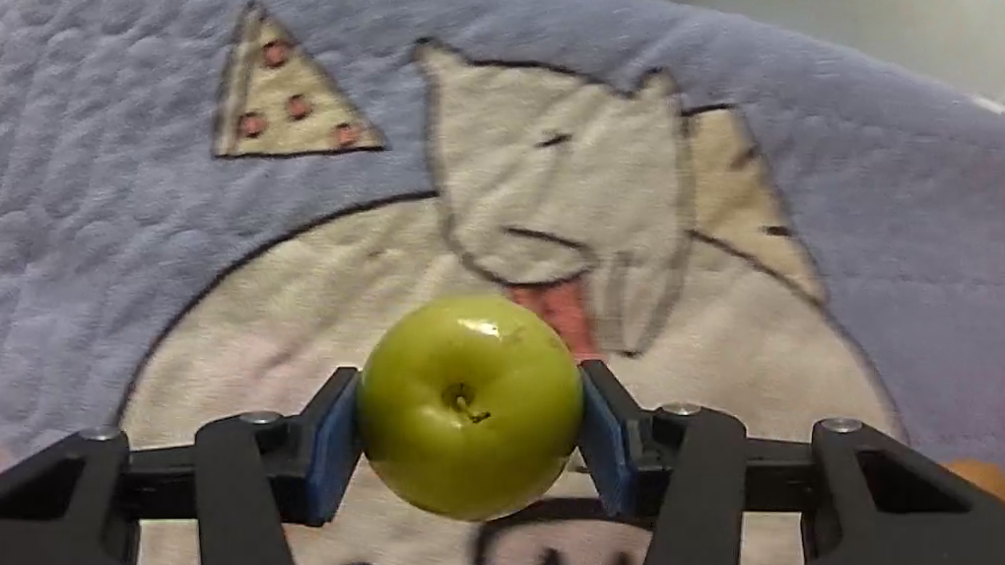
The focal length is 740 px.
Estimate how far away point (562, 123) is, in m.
0.245
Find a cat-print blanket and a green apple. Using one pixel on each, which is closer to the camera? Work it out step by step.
Cat-print blanket: pixel (51, 172), depth ≈ 20.7 cm
Green apple: pixel (467, 394), depth ≈ 12.7 cm
Depths: 12.7 < 20.7
Closer to the camera: green apple
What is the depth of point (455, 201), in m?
0.230
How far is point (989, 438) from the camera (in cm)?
23.7
